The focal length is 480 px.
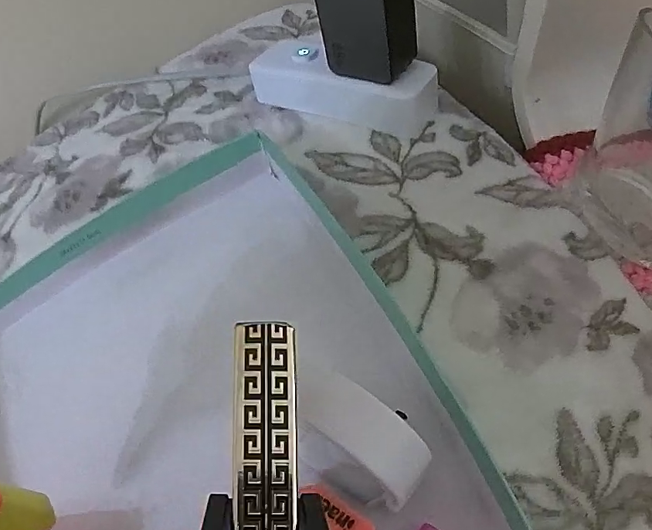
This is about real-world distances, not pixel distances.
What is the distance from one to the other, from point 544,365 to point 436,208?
0.10 m

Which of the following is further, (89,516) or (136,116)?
(136,116)

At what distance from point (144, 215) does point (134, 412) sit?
0.11m

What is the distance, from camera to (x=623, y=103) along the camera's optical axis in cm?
19.6

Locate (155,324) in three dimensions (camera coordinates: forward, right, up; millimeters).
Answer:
(223, -84, -28)

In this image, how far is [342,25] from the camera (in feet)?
0.79

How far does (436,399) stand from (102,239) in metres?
0.19

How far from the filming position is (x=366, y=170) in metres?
0.27

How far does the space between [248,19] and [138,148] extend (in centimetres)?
18.7

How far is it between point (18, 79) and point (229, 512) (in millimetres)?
438

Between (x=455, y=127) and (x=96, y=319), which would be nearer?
(x=96, y=319)

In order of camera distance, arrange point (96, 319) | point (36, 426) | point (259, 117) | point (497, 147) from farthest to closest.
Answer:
point (259, 117) > point (497, 147) > point (96, 319) > point (36, 426)

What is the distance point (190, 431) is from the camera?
188mm

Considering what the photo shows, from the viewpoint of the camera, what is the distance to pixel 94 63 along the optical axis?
15.28 inches

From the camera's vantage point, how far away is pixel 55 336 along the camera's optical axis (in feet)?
0.76

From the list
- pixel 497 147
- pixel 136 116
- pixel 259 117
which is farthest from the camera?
pixel 136 116

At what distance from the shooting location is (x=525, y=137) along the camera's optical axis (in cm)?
27.6

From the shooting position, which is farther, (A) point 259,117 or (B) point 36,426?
(A) point 259,117

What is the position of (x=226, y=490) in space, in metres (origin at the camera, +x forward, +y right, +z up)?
(0.171, -0.039, -0.089)

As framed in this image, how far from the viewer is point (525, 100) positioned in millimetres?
260

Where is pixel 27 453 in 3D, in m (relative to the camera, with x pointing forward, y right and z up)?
(0.193, -0.152, -0.090)

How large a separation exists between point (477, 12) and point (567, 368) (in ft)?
0.99

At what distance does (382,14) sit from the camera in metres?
0.22
